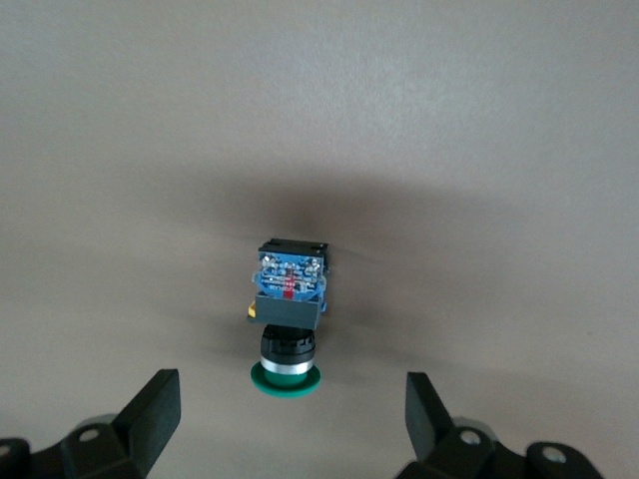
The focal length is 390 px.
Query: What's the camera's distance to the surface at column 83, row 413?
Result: 25.5cm
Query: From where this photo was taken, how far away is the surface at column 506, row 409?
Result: 22.6cm
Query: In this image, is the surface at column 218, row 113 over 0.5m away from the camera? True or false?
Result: false
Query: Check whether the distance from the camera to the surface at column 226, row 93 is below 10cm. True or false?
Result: false
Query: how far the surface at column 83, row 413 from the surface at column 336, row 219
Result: 21.5cm
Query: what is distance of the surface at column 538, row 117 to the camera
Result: 18.7cm
